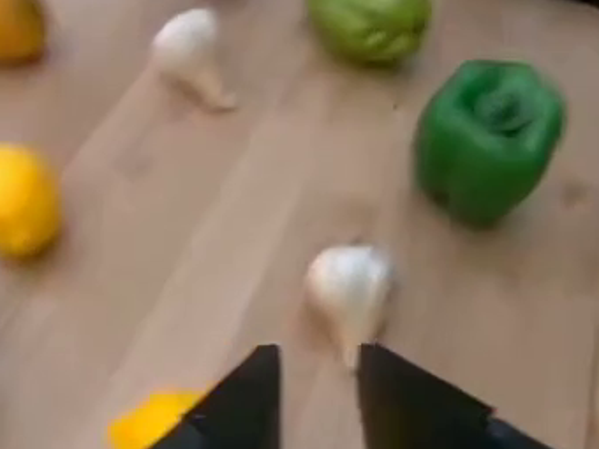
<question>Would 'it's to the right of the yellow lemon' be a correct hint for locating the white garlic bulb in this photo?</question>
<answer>Yes</answer>
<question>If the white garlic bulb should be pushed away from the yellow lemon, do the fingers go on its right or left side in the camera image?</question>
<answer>Left</answer>
